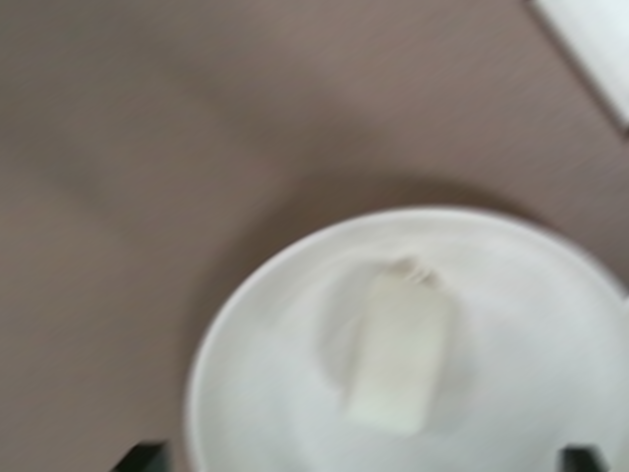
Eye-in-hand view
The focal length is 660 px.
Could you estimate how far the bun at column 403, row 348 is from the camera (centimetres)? 24.2
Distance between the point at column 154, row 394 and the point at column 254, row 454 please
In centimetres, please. 5.2
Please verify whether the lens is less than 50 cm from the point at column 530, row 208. yes
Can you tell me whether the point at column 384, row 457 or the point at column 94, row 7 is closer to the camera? point at column 94, row 7
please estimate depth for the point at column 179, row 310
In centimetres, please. 29.3
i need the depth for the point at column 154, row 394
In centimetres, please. 30.7
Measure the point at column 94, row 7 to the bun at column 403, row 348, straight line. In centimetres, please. 17.0
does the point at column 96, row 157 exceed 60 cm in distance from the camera no
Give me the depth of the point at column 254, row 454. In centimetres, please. 29.8
